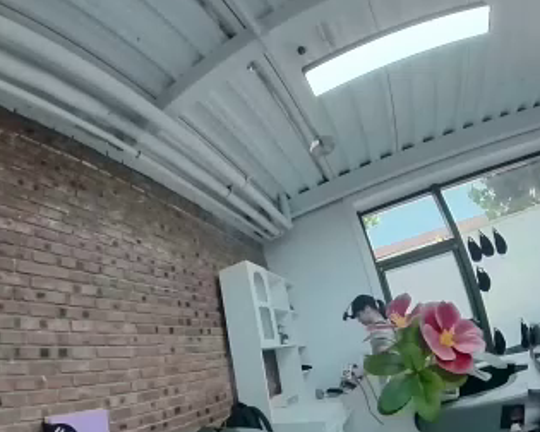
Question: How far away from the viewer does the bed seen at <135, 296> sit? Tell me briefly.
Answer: There isn't a bed in this view.

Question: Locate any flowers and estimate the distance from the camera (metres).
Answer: <426, 350>, 0.179 meters

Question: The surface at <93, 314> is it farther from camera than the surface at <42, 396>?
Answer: yes

